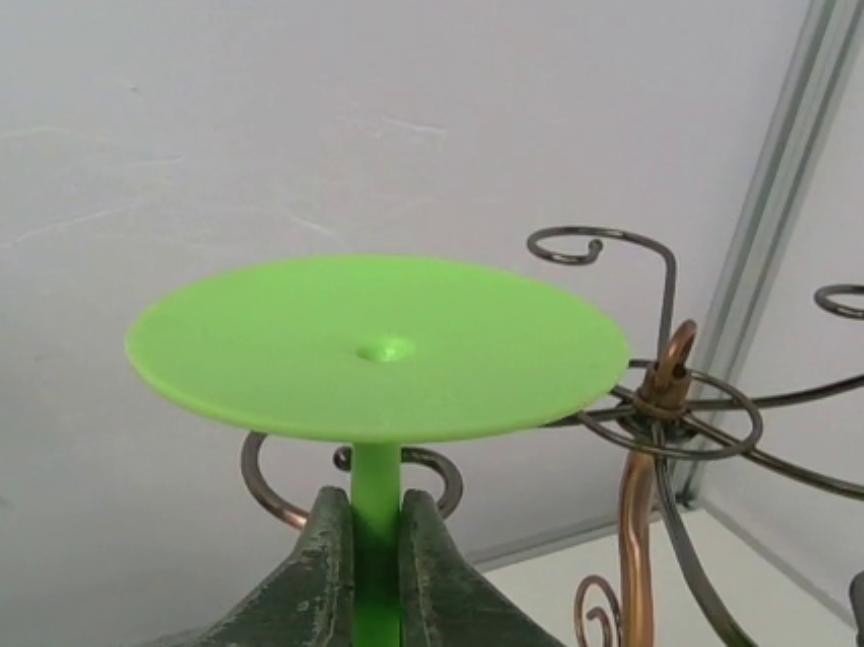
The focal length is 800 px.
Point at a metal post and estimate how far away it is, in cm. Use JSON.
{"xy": [789, 153], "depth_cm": 62.7}
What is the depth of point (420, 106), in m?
0.489
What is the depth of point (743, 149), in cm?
62.9
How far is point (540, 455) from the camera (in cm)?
70.9
